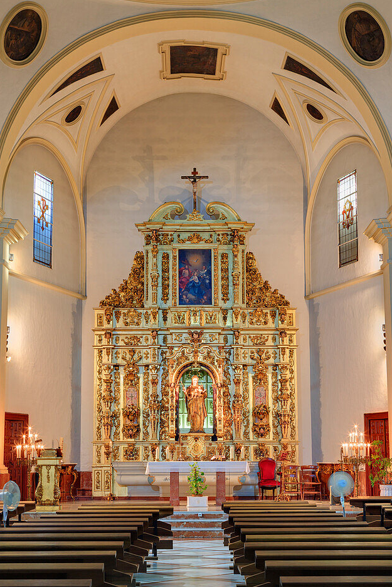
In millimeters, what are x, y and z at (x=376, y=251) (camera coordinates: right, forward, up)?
(4419, 19094, 1029)

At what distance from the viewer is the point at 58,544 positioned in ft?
18.8

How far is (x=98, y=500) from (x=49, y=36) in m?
11.2

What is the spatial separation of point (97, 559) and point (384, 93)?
13701mm

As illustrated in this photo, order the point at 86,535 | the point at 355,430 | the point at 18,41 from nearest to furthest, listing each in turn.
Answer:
the point at 86,535 → the point at 18,41 → the point at 355,430

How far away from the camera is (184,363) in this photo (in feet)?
68.8

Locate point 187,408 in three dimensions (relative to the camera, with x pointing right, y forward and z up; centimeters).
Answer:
(-22, 2074, -305)

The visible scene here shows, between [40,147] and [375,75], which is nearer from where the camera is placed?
[375,75]

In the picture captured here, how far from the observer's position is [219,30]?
17910mm

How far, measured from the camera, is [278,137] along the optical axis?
74.7 ft

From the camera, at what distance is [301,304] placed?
21.9m

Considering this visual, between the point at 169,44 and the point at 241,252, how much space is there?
5785 millimetres

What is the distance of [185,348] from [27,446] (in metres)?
5.29

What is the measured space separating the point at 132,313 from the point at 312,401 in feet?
18.0

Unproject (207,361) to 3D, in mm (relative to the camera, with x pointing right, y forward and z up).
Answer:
(303, 20970, -1820)

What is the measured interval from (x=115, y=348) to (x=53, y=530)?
46.3ft

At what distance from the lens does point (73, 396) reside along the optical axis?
21.1 meters

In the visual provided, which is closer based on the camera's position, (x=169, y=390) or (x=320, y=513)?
(x=320, y=513)

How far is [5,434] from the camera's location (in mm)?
17596

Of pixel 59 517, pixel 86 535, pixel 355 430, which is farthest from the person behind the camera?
pixel 355 430

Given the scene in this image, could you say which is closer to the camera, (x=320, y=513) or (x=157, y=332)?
(x=320, y=513)

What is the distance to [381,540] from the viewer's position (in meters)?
6.08

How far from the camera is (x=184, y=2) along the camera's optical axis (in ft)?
55.1
